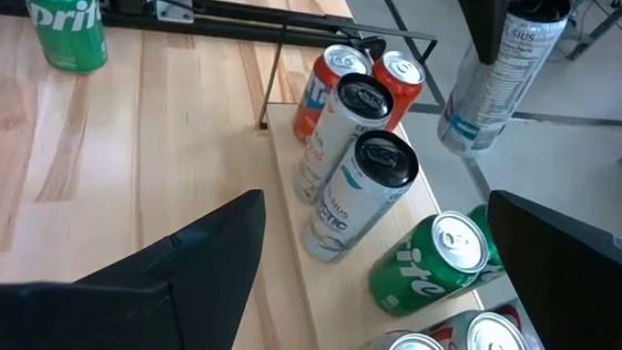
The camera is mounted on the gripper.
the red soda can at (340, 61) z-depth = 0.387m
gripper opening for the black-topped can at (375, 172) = 0.053m
